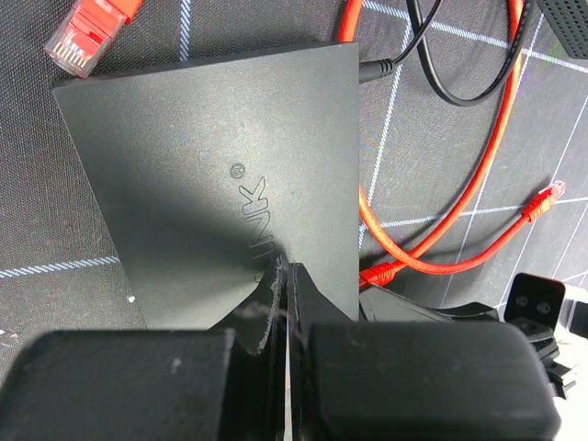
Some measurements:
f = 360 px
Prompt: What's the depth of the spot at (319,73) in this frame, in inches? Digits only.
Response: 4.9

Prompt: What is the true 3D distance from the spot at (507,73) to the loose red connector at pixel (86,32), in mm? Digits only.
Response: 193

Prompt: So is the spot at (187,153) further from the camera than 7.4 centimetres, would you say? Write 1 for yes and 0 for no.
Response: 1

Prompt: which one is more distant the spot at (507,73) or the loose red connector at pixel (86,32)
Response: spot at (507,73)

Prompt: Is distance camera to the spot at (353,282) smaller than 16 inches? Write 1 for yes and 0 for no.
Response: 1

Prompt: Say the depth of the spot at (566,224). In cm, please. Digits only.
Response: 36.6

